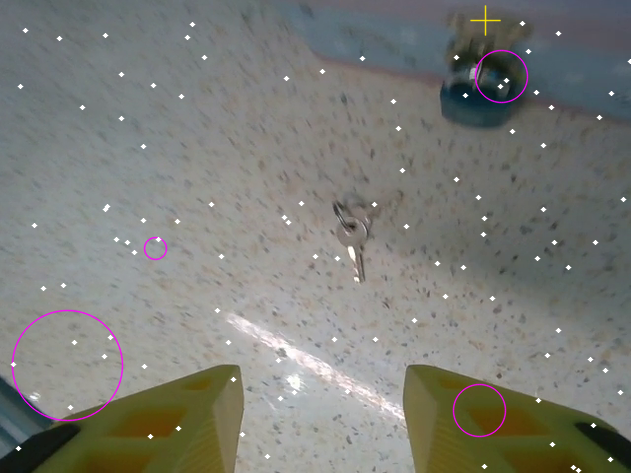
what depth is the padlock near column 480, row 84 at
approx. 12.6 cm
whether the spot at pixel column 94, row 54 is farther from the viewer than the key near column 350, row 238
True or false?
true
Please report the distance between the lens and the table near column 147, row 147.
approx. 22.4 cm
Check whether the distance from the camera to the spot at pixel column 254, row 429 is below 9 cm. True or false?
false
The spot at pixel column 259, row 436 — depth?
approx. 20.0 cm
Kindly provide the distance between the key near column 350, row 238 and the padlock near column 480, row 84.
approx. 8.4 cm
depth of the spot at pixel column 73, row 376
approx. 25.0 cm
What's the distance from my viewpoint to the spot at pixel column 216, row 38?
approx. 20.5 cm
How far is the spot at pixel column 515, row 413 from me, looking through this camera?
approx. 6.9 cm
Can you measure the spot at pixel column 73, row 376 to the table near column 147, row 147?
approx. 15.8 cm
